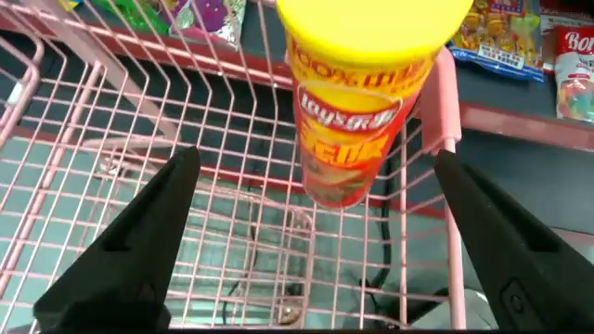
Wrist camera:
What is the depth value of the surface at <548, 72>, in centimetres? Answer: 50.0 cm
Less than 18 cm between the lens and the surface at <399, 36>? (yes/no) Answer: yes
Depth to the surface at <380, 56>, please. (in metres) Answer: 0.095 m
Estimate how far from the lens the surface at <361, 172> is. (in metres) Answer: 0.191 m
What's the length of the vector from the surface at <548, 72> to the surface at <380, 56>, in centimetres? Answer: 57.9 cm
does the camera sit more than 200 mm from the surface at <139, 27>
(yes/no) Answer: yes
